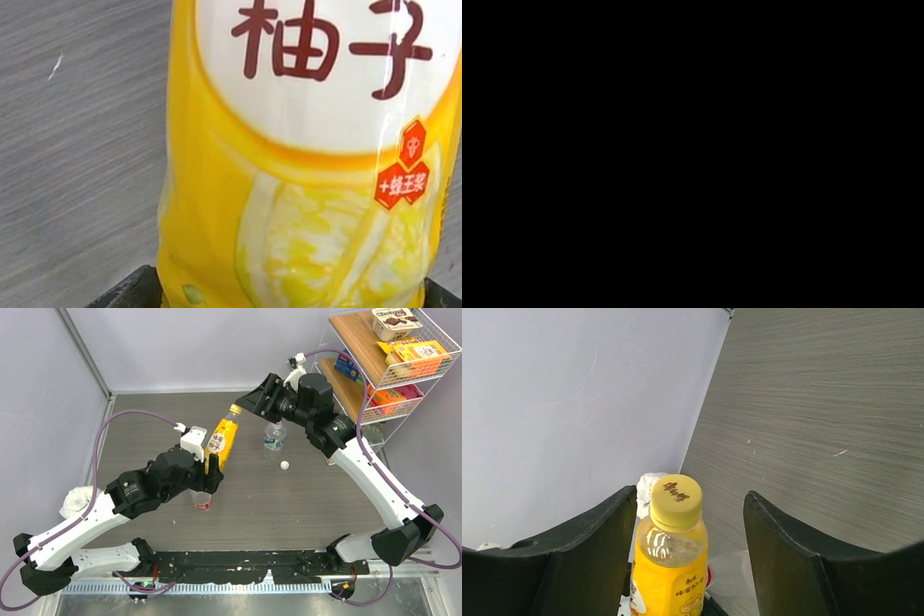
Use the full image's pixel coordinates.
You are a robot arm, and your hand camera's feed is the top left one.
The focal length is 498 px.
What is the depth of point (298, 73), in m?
0.087
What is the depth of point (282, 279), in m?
0.094
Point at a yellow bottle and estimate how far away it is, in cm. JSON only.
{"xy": [317, 167], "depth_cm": 9.0}
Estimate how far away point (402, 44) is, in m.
0.087
